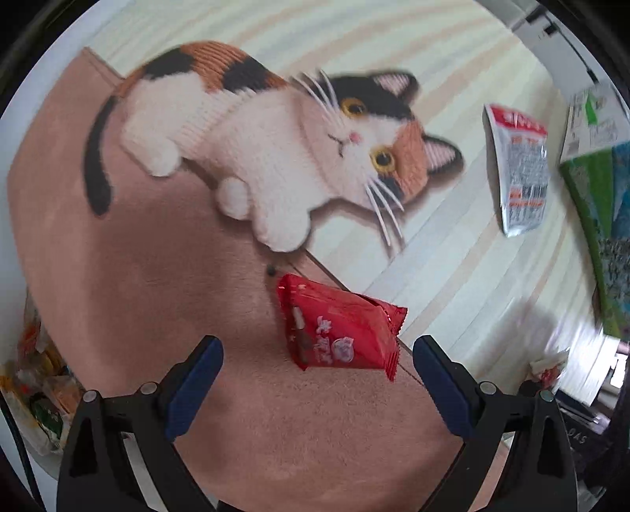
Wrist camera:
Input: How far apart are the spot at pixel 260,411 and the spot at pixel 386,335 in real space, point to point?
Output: ~94 millimetres
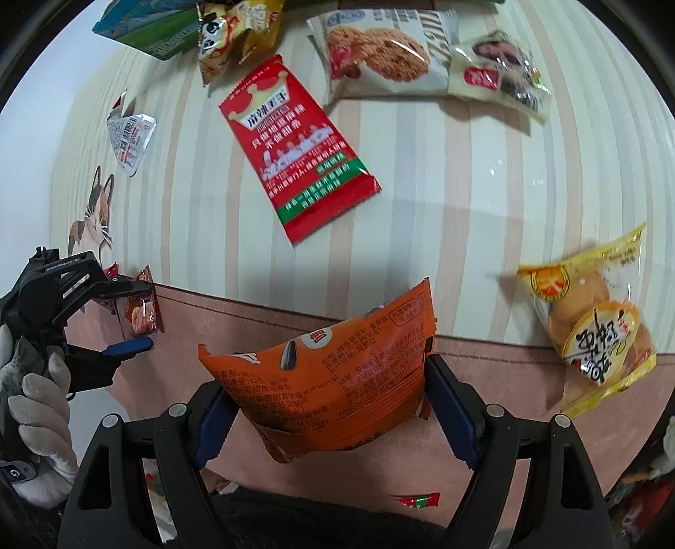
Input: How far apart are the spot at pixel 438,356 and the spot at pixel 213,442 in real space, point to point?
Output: ~95 millimetres
